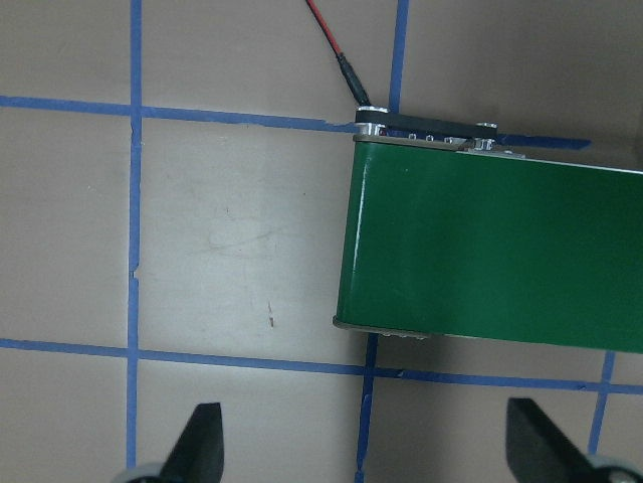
- nearest to cam (the spot at pixel (401, 270)|the spot at pixel (57, 261)): the spot at pixel (401, 270)
- depth of the spot at pixel (144, 195): 44.5 cm
- 3D distance between the spot at pixel (187, 109) and the spot at pixel (57, 261): 19.7 cm
- the spot at pixel (629, 405) to the spot at pixel (162, 199) straight line: 51.4 cm
- the spot at pixel (187, 109) observed depth: 43.2 cm
- camera range to the spot at pixel (629, 405): 47.7 cm
- the spot at pixel (162, 199) depth value: 44.6 cm
